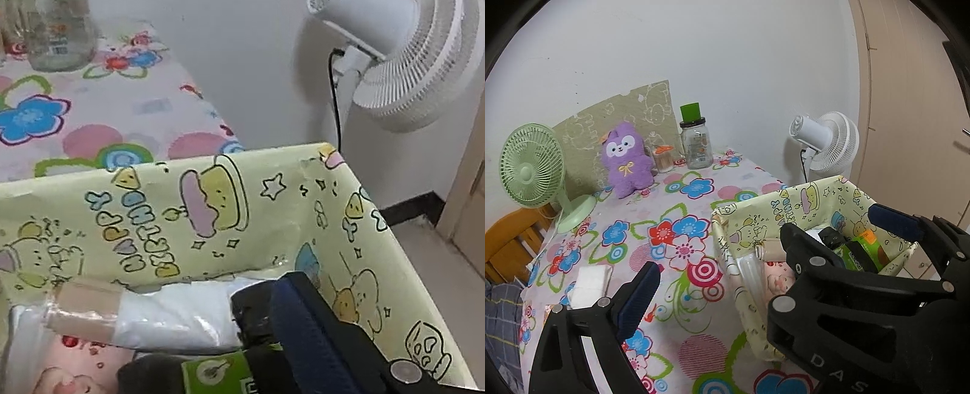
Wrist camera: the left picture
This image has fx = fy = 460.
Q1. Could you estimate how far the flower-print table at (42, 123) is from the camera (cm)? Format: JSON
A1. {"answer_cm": 40.7}

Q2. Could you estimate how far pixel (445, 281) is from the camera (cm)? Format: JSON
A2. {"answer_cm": 125.7}

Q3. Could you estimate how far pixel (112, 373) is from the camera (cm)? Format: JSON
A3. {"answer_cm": 20.2}

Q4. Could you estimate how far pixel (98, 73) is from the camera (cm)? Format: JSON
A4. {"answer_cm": 49.1}

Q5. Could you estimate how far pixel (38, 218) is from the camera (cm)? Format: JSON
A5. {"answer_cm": 20.0}

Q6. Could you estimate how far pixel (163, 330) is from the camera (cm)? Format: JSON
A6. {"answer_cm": 21.4}

